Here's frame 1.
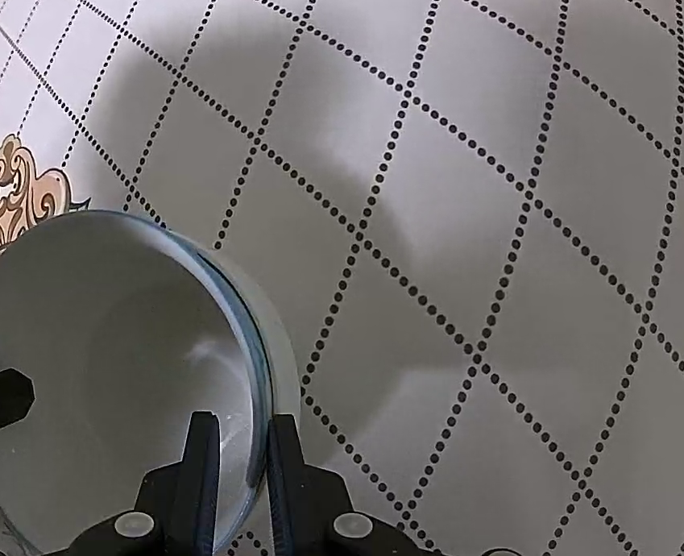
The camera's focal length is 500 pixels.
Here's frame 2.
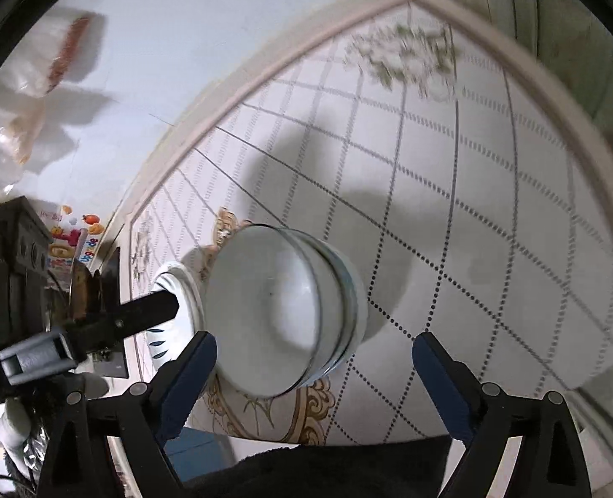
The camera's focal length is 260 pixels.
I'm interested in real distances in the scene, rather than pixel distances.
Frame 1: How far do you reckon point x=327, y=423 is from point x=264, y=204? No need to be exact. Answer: Best guess: 9 cm.
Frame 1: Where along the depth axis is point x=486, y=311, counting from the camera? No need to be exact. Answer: Point x=486, y=311 sits about 17 cm away.
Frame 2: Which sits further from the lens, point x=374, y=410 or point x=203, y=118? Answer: I think point x=203, y=118.
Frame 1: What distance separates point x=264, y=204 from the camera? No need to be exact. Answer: Maybe 20 cm.
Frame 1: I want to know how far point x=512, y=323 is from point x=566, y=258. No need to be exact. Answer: 3 cm
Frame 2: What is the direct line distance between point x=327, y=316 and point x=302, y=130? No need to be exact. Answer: About 24 cm, straight-line.
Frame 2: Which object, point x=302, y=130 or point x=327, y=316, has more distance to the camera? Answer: Point x=302, y=130, by depth.
